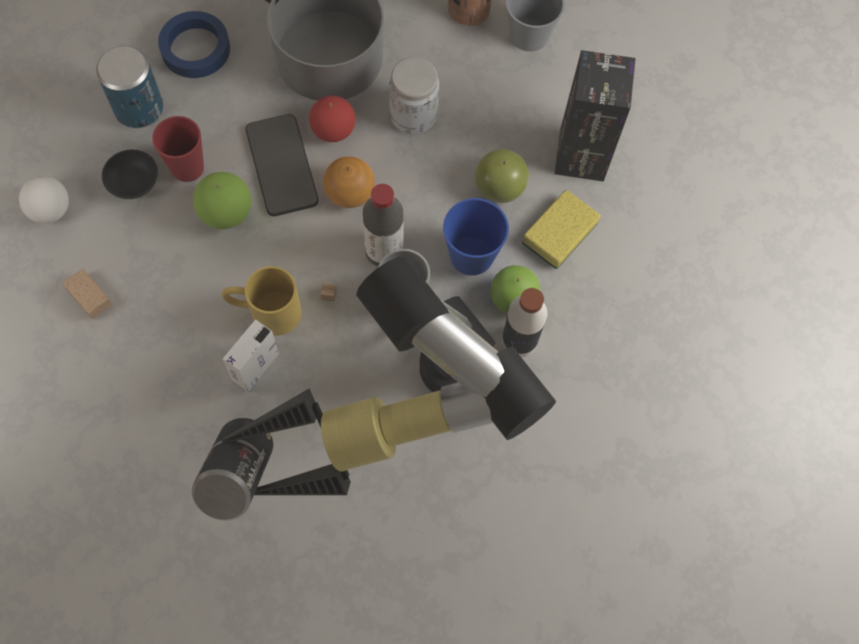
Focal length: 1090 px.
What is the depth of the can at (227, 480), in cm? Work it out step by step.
Real span: about 9.9 cm
Edge pixels: (210, 517), (249, 437)
Apparent span = sqrt((249 - 210)^2 + (517 - 437)^2) = 89 px
Depth = focal length * real span / apparent span = 1090 * 9.9 / 89 = 121.2 cm
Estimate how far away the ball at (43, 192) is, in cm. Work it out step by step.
Real span: about 6.5 cm
Edge pixels: (43, 176), (43, 222)
Apparent span = 222 - 176 = 46 px
Depth = focal length * real span / apparent span = 1090 * 6.5 / 46 = 154.0 cm
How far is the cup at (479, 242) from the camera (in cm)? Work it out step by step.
Real span: about 10.1 cm
Edge pixels: (468, 199), (486, 270)
Apparent span = sqrt((486 - 468)^2 + (270 - 199)^2) = 73 px
Depth = focal length * real span / apparent span = 1090 * 10.1 / 73 = 150.8 cm
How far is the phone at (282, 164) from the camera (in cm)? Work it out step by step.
Real span: about 7.6 cm
Edge pixels: (256, 171), (306, 158)
Apparent span = sqrt((306 - 256)^2 + (171 - 158)^2) = 52 px
Depth = focal length * real span / apparent span = 1090 * 7.6 / 52 = 159.3 cm
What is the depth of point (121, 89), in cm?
153.1
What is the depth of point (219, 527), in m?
1.421
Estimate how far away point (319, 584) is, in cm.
139.9
